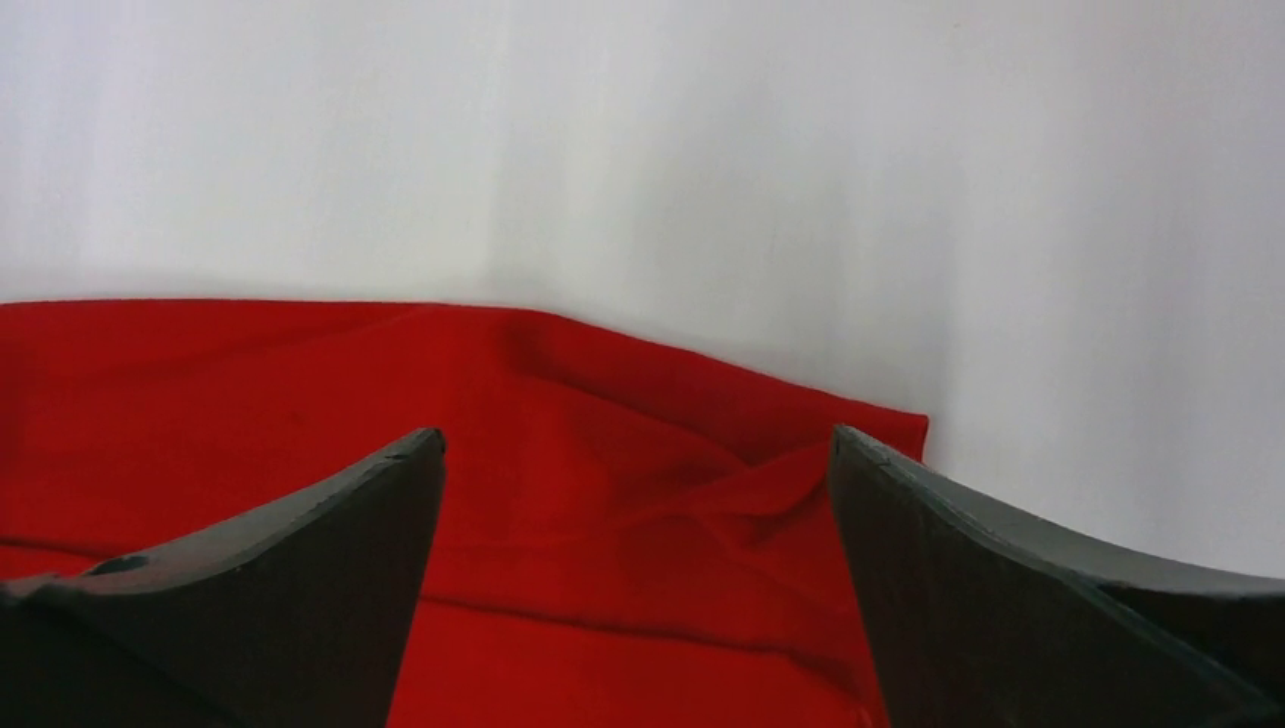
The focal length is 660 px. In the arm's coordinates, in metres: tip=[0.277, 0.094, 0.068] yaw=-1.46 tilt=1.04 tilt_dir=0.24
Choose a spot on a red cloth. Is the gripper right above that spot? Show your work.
Red cloth: pixel (640, 602)
Going straight down, the gripper lands at: (673, 446)
Offset right in the image: about -0.011 m
Offset up in the image: about -0.048 m
Image right, in the arm's axes = (cos(yaw), sin(yaw)) = (cos(-1.46), sin(-1.46)) = (0.111, -0.994)
Image up, in the arm's axes = (-sin(yaw), cos(yaw)) = (0.994, 0.111)
Move = offset right * image right + offset up * image up = -0.011 * (0.111, -0.994) + (-0.048) * (0.994, 0.111) = (-0.049, 0.006) m
Target = tip + move = (0.277, 0.094) + (-0.049, 0.006) = (0.228, 0.100) m
Length of the move = sqrt((-0.049)^2 + 0.006^2) = 0.049 m
Lined up (within 0.02 m)? 0.049 >= 0.02, so no
